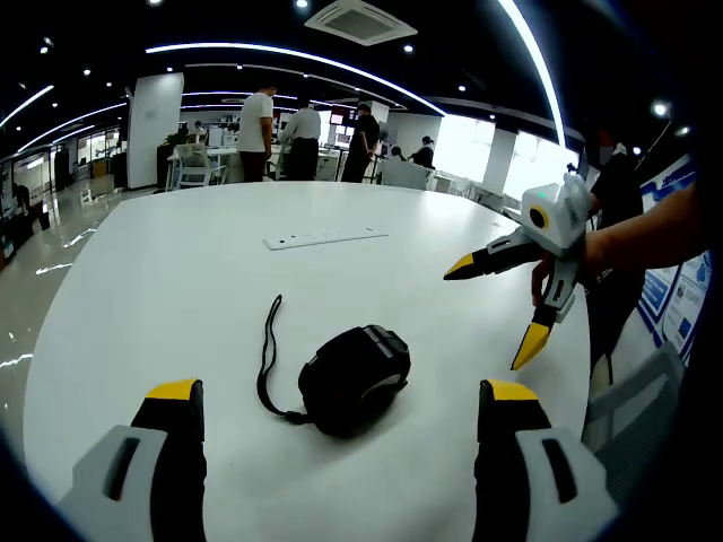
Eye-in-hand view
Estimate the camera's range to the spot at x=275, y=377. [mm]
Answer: Relative to the camera, the spot at x=275, y=377 sits at a depth of 202 millimeters.
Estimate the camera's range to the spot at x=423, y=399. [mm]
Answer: Relative to the camera, the spot at x=423, y=399 sits at a depth of 208 millimeters.
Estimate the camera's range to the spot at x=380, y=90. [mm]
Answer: Relative to the camera, the spot at x=380, y=90 sits at a depth of 4710 millimeters.
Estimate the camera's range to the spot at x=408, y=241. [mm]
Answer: Relative to the camera, the spot at x=408, y=241 sits at a depth of 577 millimeters.
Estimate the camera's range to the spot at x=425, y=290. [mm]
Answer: Relative to the camera, the spot at x=425, y=290 sits at a depth of 386 millimeters.
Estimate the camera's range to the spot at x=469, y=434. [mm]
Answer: Relative to the camera, the spot at x=469, y=434 sits at a depth of 173 millimeters.
